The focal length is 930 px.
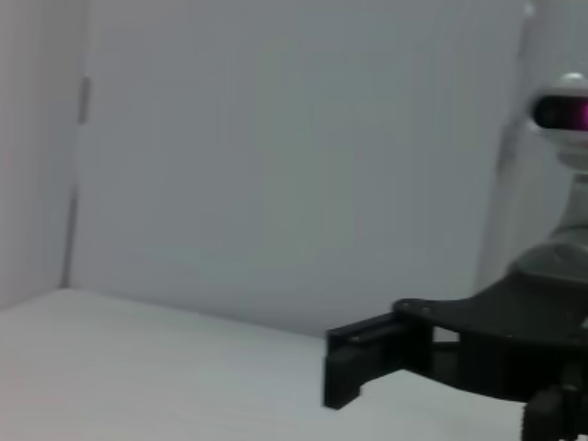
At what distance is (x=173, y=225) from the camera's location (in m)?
0.905

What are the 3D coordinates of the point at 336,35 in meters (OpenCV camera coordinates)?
(0.039, -0.170, 0.861)

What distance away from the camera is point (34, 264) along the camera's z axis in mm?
869

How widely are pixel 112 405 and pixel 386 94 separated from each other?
1.267 ft

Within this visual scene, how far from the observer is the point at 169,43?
0.893 meters

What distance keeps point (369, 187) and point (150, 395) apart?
0.306m

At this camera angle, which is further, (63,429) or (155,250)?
(155,250)

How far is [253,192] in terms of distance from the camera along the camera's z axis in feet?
2.911

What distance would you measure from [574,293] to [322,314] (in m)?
0.470

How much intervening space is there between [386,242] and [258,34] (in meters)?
0.229

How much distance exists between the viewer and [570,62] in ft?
2.773

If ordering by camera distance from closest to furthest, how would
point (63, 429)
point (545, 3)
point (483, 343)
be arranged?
point (483, 343) → point (63, 429) → point (545, 3)

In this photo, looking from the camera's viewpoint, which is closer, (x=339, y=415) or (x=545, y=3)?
(x=339, y=415)

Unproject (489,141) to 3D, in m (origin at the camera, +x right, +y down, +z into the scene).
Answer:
(0.177, -0.071, 0.846)

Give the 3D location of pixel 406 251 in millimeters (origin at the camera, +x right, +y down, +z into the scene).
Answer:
(105, 29, 866)

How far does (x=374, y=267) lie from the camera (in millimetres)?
872

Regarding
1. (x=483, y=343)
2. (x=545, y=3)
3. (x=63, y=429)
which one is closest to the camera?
(x=483, y=343)

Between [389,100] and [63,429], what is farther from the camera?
[389,100]

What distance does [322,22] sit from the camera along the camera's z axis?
86.3 centimetres

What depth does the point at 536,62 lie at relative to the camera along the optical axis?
84.7cm

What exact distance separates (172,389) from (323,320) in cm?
23.1

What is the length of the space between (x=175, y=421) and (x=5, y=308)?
273mm

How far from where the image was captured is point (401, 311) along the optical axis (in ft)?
1.351
